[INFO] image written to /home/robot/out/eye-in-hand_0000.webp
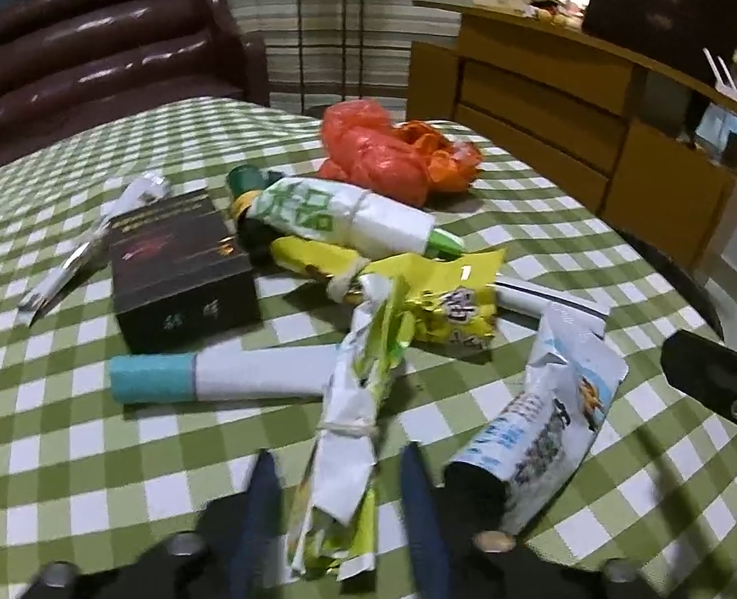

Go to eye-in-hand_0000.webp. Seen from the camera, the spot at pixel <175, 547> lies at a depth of 6.7 cm.
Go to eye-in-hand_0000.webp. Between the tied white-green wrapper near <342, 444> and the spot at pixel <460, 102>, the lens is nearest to the tied white-green wrapper near <342, 444>.
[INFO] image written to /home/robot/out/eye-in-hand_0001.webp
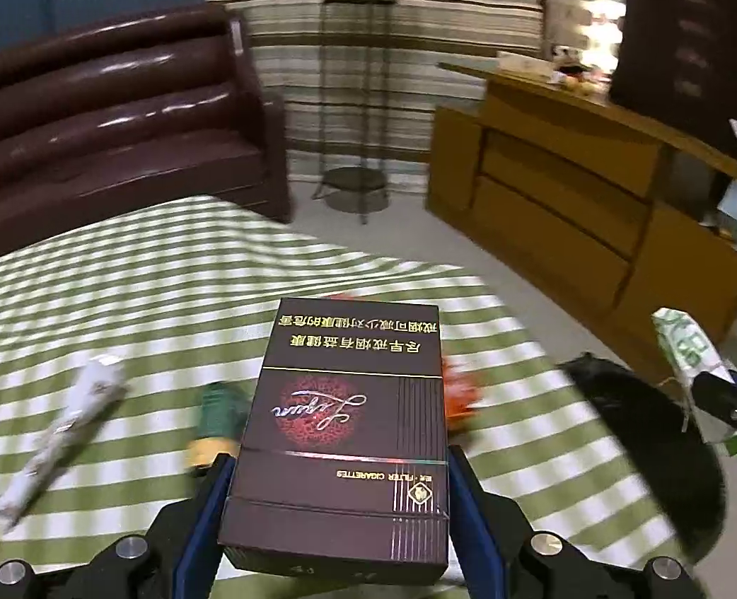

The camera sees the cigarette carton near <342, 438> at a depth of 10.7 cm.
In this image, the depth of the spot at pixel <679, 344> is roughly 18.5 cm.
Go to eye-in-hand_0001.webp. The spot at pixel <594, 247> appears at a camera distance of 118.0 cm.
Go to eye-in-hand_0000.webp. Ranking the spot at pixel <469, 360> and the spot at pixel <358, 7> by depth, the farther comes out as the spot at pixel <358, 7>.
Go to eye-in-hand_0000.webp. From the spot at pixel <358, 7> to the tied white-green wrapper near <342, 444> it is 205.9 cm.
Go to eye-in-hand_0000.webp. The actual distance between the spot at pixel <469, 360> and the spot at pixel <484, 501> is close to 7.1 cm.
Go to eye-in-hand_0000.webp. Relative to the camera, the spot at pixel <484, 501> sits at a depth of 9.5 cm.
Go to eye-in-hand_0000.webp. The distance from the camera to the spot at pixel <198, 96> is 143.5 cm.
